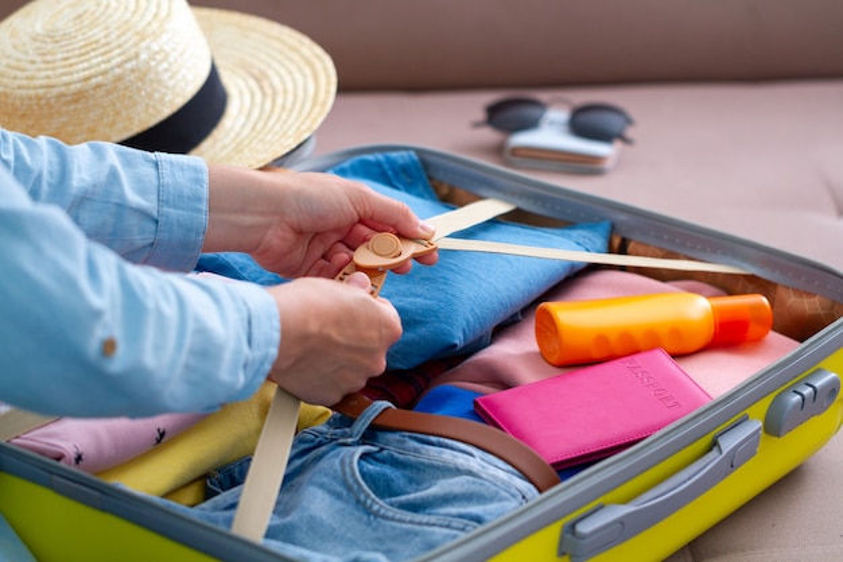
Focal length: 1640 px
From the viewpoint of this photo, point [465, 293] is 1.16 m away.
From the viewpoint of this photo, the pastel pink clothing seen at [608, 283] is 1.24 m away.
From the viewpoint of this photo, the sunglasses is 1.65 m away.
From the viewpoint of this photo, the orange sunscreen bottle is 1.15 m away.
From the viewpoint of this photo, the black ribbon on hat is 1.38 m away.
